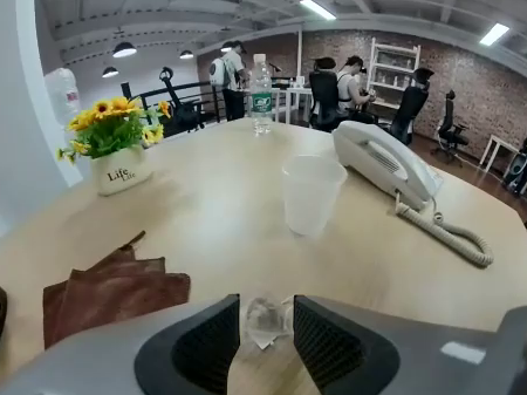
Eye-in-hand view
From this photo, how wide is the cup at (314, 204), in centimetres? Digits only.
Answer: 5.6
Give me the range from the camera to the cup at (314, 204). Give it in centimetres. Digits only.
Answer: 17.5
